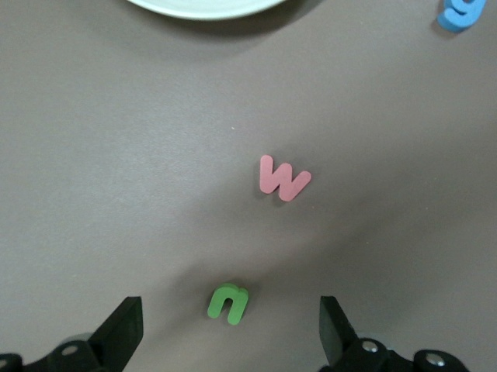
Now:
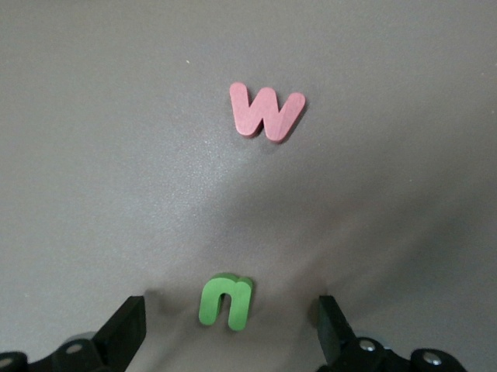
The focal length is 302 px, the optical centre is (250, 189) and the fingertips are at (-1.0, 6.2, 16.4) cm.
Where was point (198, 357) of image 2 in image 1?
[200, 339]
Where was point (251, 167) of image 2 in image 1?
[263, 214]
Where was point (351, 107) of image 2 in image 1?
[340, 187]
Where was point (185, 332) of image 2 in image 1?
[193, 320]
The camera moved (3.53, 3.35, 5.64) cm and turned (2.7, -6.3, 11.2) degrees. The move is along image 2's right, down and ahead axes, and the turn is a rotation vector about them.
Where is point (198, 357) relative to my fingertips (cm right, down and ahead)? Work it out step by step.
In image 1: (200, 339)
Lens distortion: small
Without the rotation = (200, 339) rotated by (-2.7, 6.3, -11.2) degrees = (264, 360)
Parallax in x = 264 - 198 = 66 px
Pixels from centre = 264 - 250 = 14 px
Depth = (focal length × move right - pixels from centre × move ahead) / parallax = (302 × 3.53 - 14 × 5.64) / 66 = (1066.06 - 78.96) / 66 = 987.1 / 66 = 15.0 cm
Right of the camera ≈ -2.6 cm
Down from the camera ≈ 8.5 cm
Offset = (right, down, depth) - fingertips = (-2.6, 8.5, 15.0) - (-1.0, 6.2, 16.4) = (-1.6, 2.3, -1.4) cm
Would the fingertips close on that exact spot? no
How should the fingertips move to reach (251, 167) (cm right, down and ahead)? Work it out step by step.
In image 1: (263, 214)
Lens distortion: small
Without the rotation = (263, 214) rotated by (-2.7, 6.3, -11.2) degrees = (303, 222)
Parallax in y = 222 - 167 = 55 px
Pixels from centre = 222 - 189 = 33 px
Depth = (focal length × move down - pixels from centre × move ahead) / parallax = (302 × 3.35 - 33 × 5.64) / 55 = (1011.7 - 186.12) / 55 = 825.58 / 55 = 15.0 cm
Right of the camera = (x - centre x) × depth / focal length = (251 - 250) × 15.0 / 302 = 0.0 cm
Down from the camera = (y - centre y) × depth / focal length = (167 - 189) × 15.0 / 302 = -1.1 cm
Offset = (right, down, depth) - fingertips = (0.0, -1.1, 15.0) - (-1.0, 6.2, 16.4) = (1.0, -7.3, -1.4) cm
Would the fingertips close on that exact spot? no
